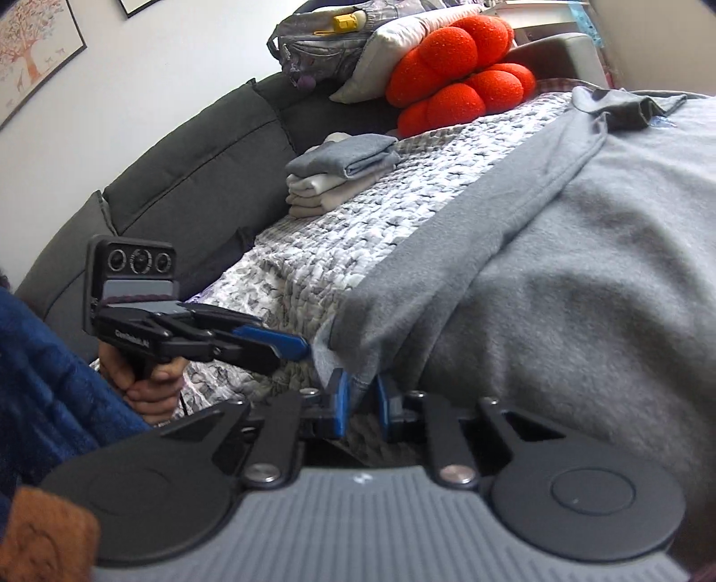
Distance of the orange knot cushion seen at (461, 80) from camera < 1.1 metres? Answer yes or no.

yes

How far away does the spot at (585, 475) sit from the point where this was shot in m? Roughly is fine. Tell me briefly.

Roughly 0.05 metres from the viewpoint.

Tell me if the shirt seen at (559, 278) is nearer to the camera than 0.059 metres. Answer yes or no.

no

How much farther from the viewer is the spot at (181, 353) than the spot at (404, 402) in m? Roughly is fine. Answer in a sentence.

The spot at (181, 353) is farther by 0.08 metres.

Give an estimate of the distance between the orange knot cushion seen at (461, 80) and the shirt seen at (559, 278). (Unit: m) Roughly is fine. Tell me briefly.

About 0.70 metres, straight-line.

